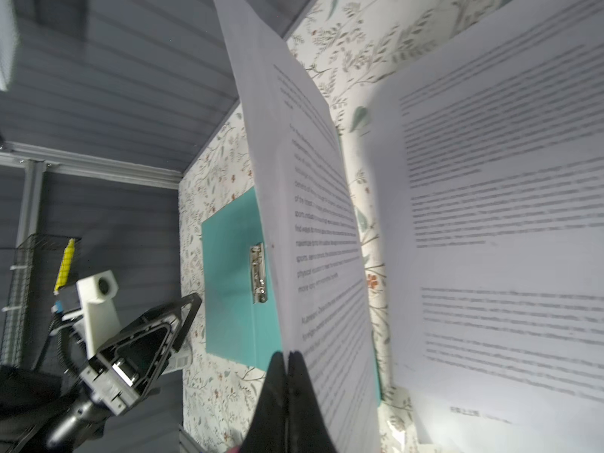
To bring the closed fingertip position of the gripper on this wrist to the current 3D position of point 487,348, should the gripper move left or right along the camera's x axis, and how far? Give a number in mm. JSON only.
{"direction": "right", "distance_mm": 152}

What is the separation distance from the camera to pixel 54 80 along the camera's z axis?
46.7 cm

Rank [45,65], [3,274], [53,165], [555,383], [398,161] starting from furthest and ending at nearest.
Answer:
[53,165]
[3,274]
[45,65]
[398,161]
[555,383]

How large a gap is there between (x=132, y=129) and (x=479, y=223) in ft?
2.517

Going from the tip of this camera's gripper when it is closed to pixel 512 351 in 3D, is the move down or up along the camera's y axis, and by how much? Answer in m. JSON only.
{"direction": "down", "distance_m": 0.038}

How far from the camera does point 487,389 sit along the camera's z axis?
0.690 ft

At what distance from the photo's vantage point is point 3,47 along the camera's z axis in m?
0.296

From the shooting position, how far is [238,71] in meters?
0.092

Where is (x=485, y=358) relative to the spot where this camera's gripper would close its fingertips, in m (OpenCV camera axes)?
(0.150, 0.050, 0.117)

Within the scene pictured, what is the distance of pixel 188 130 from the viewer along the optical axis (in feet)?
2.254

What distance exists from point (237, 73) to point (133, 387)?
29.6 cm

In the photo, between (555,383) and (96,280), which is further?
(96,280)

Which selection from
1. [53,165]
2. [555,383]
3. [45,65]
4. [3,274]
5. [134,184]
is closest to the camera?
[555,383]

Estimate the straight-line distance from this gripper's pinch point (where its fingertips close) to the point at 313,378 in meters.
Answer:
0.015

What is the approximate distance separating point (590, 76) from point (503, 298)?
0.496 feet

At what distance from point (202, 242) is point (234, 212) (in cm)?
20.0

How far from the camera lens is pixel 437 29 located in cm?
24.7

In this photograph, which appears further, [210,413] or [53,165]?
[53,165]

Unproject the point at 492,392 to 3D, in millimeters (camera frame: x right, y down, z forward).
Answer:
(146, 119, 208)

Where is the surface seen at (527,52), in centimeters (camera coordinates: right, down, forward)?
(16.9, -12.3, 19.8)

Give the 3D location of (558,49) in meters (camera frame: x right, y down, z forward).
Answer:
(0.180, -0.117, 0.186)

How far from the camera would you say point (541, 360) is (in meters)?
0.188

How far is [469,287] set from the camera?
0.726ft

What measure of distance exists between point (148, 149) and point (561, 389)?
90.1 cm

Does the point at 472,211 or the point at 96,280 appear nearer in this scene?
the point at 472,211

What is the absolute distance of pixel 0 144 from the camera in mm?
591

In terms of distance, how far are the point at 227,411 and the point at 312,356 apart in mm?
554
